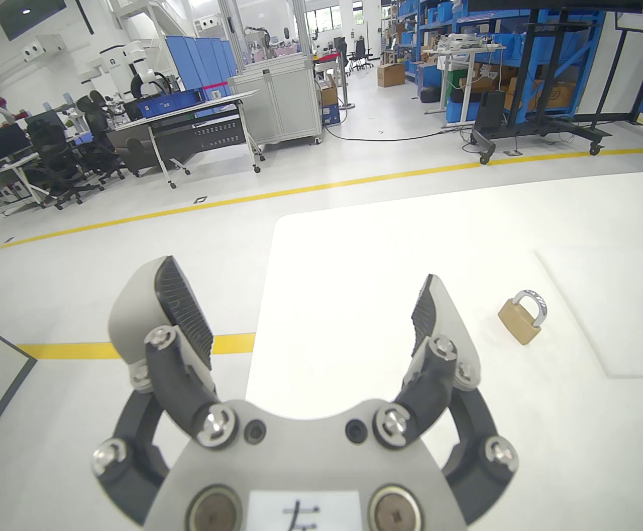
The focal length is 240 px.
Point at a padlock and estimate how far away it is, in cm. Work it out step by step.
Pixel: (523, 319)
Endpoints: (510, 299), (540, 329)
Size in pixels = √((540 − 510)² + (329 − 299)²) = 42 px
True size ≈ 4.3 cm
Distance from the camera = focal length × true size ÷ size in pixels = 240 × 4.3 ÷ 42 = 24.6 cm
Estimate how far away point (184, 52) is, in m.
3.732
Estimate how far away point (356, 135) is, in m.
3.026
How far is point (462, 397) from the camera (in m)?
0.076
